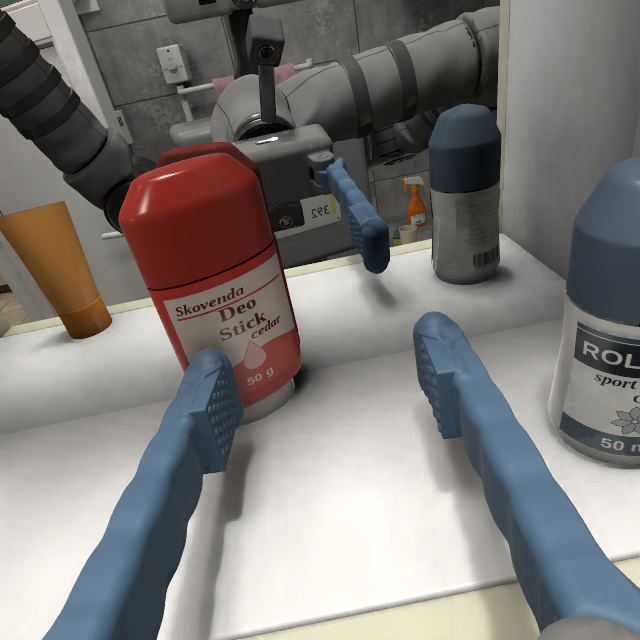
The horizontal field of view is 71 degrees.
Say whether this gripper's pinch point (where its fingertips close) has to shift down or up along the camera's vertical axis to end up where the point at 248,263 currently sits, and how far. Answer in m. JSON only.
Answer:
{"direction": "up", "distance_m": 0.042}

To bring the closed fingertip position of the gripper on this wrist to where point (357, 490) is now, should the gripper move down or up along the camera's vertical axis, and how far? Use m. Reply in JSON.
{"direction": "down", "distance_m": 0.045}

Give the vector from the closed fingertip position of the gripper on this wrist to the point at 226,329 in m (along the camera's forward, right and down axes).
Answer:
(0.006, -0.040, -0.016)

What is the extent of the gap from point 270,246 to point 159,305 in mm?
50

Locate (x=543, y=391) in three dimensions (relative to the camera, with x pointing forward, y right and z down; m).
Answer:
(0.196, 0.098, 0.031)

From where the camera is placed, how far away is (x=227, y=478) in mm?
186

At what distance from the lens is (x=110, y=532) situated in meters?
0.101

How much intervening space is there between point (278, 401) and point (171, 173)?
0.113 metres

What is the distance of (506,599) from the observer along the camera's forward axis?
0.130 metres

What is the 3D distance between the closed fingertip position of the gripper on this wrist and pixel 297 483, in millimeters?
47

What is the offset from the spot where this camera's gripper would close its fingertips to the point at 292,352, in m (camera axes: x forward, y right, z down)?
(0.035, -0.015, -0.004)

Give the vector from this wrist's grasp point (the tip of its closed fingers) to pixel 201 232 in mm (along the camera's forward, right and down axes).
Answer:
(-15, -45, -51)

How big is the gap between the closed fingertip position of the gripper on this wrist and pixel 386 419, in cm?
4.3

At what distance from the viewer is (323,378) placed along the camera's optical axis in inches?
9.07

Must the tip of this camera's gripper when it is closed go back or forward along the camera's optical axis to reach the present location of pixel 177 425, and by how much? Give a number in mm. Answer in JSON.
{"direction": "back", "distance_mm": 38}

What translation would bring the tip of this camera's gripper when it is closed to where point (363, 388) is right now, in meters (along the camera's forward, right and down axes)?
(0.043, 0.019, 0.014)

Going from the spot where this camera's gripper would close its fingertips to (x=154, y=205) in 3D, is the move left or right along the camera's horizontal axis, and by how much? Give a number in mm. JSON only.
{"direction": "left", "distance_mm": 59}

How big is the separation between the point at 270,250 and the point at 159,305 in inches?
1.95

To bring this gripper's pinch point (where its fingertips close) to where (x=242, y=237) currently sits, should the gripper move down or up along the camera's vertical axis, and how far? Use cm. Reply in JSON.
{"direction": "up", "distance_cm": 5.2}

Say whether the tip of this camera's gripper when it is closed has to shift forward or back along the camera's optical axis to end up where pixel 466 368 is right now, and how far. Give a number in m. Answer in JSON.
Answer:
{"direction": "back", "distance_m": 0.041}
